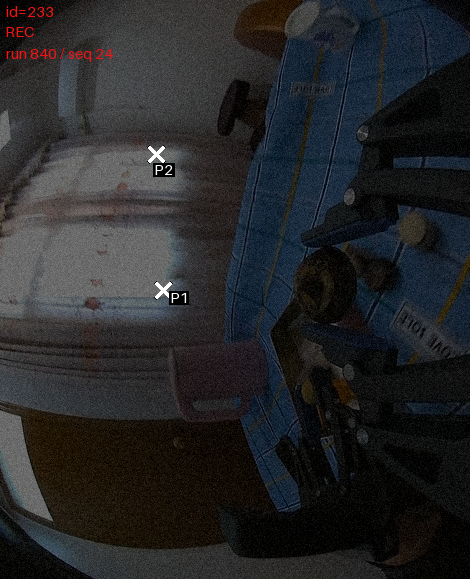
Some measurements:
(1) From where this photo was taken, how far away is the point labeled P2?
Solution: ~1.679 meters
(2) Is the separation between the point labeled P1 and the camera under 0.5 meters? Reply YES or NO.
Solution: NO
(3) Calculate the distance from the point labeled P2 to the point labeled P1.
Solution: ~1.414 meters
